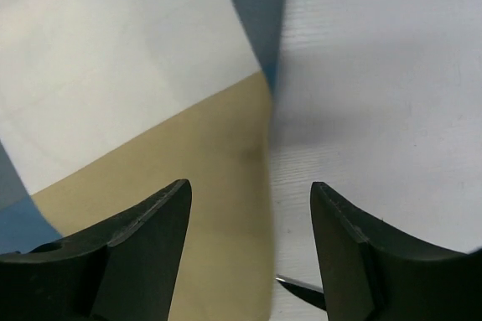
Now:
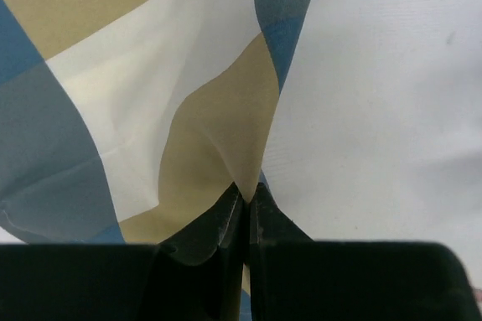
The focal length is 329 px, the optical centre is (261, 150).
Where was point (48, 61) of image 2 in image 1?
out of view
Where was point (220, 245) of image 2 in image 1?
on the gripper
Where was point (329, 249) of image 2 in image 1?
on the gripper
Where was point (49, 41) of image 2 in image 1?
out of view
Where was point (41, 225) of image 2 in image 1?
out of view
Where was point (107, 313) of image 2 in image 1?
on the gripper
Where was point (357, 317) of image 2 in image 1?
on the gripper
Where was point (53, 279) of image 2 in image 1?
on the gripper
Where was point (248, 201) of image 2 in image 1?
on the gripper
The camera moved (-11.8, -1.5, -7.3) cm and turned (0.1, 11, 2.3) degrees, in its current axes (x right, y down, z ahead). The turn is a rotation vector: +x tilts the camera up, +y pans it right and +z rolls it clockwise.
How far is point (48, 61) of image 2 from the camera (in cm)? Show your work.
Match in image 1: out of view, so can't triangulate
Estimated depth ≈ 23.7 cm
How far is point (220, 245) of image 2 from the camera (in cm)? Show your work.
Match in image 1: it moves with the camera, so can't triangulate
Estimated depth ≈ 7.6 cm
